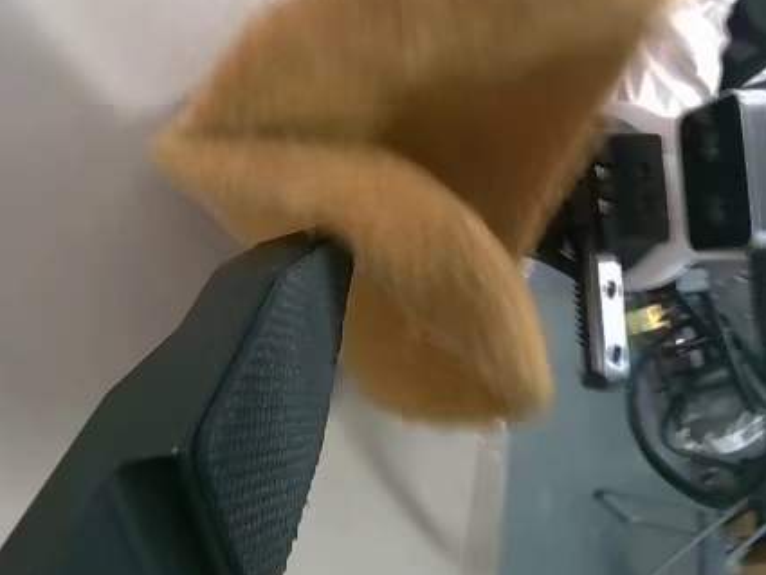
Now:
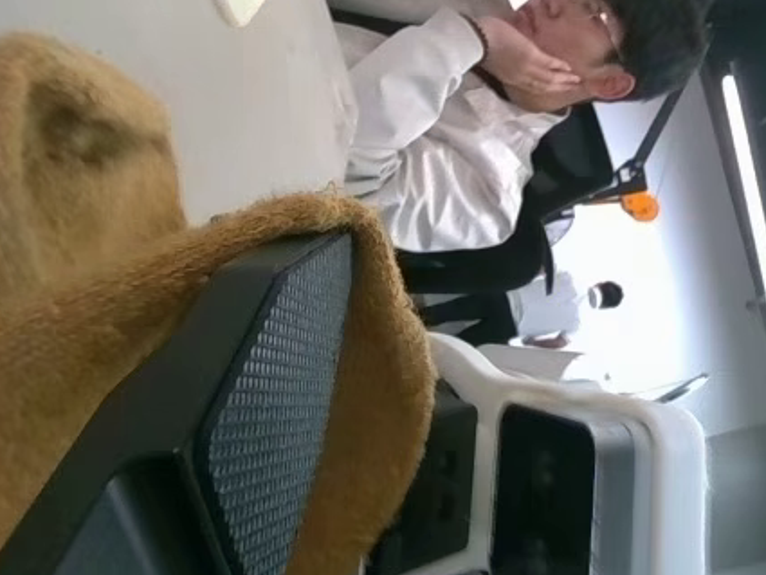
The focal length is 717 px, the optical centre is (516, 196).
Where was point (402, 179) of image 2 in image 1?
hidden
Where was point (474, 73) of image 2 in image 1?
out of view
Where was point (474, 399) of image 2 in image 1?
[658, 130]
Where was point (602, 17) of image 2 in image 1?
out of view
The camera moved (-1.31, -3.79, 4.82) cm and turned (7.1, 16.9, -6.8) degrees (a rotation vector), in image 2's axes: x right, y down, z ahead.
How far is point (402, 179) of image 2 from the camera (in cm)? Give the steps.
In image 1: hidden, so can't triangulate
Depth ≈ 84.9 cm
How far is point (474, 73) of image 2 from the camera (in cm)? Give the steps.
In image 1: out of view, so can't triangulate
Depth ≈ 91.8 cm
